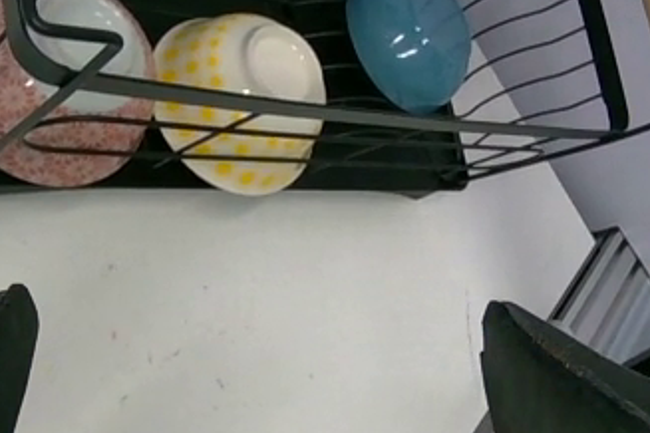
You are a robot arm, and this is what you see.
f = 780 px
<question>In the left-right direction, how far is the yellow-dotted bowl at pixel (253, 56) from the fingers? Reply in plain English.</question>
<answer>17 mm left, approximately.</answer>
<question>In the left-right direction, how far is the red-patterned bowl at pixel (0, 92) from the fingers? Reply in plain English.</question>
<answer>131 mm left, approximately.</answer>
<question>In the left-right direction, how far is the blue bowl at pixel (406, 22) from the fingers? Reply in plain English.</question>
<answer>86 mm right, approximately.</answer>
